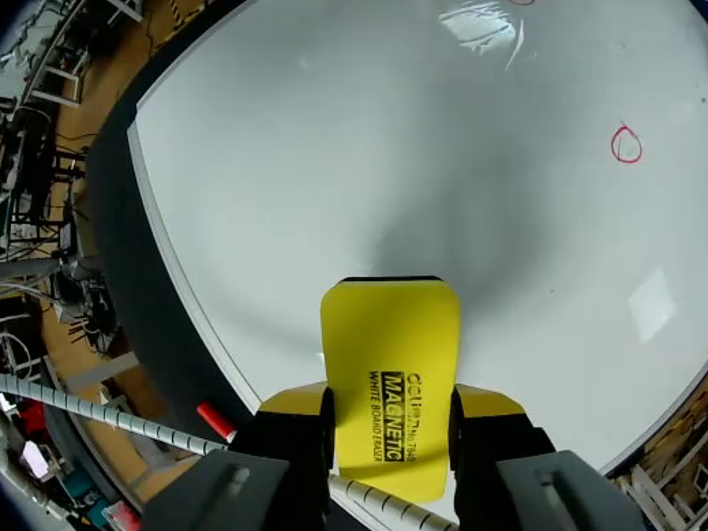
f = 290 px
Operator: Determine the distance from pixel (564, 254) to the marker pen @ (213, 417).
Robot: Straight line: 30.6 cm.
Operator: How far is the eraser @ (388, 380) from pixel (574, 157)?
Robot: Roughly 18.0 cm.
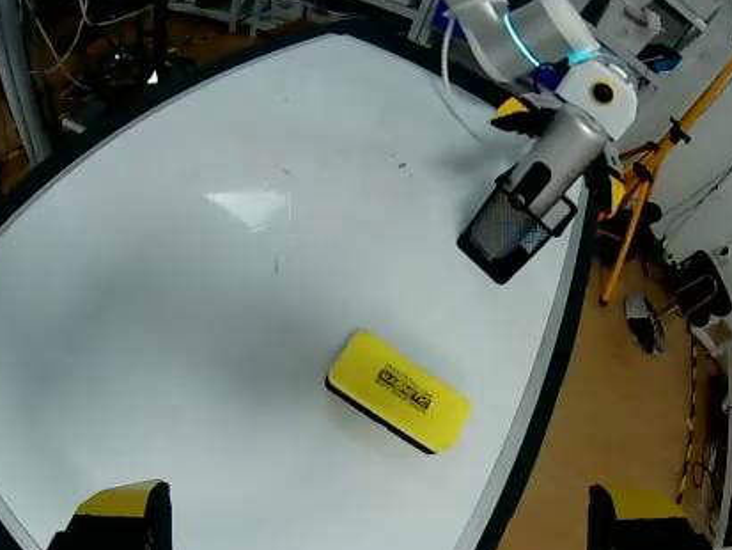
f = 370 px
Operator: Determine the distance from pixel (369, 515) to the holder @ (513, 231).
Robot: Straight line: 28.5 cm.
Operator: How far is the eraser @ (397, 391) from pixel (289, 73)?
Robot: Roughly 51.3 cm.
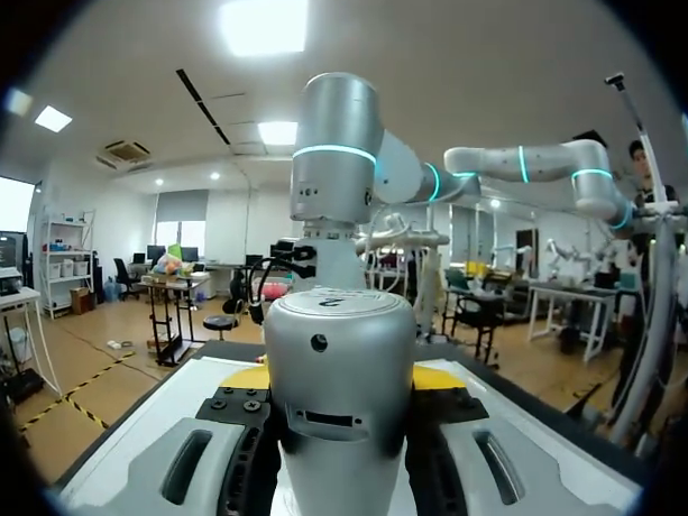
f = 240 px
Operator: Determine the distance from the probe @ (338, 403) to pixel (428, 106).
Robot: Straight line: 273.5 cm.
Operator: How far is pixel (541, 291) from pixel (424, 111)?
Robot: Roughly 273.6 cm.
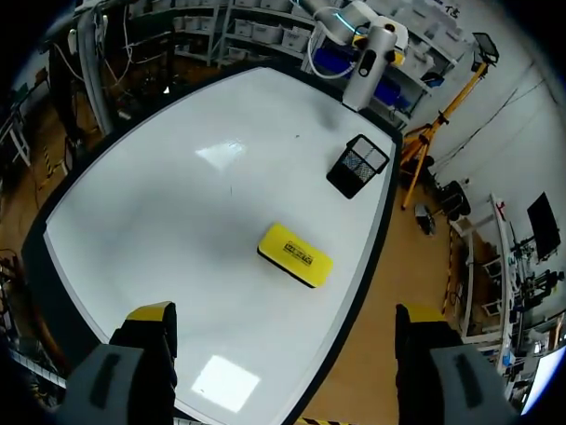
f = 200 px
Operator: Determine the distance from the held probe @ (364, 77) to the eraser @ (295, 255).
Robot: Straight line: 33.1 cm.
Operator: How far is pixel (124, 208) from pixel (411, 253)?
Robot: Roughly 183.8 cm.
